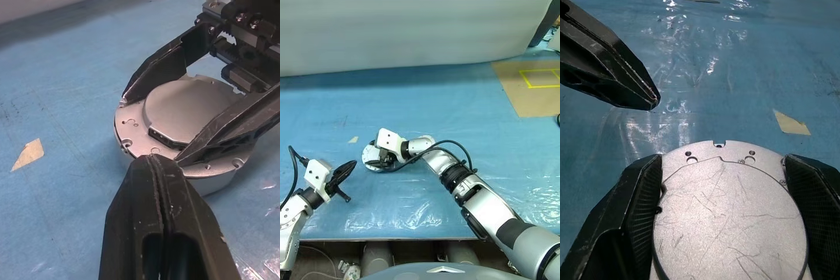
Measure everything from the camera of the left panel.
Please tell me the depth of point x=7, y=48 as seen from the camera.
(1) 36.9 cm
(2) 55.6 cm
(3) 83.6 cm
1
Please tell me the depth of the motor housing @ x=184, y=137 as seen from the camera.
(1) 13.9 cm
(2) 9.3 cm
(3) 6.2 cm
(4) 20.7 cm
1
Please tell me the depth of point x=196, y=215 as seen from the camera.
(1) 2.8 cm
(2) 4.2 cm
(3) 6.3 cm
3
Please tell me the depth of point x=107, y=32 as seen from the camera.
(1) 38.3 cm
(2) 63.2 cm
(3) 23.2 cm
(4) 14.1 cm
1
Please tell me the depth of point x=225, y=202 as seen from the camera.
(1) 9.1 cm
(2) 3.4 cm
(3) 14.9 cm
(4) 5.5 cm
3
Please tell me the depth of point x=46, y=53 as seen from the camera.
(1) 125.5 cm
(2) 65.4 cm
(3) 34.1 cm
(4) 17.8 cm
3
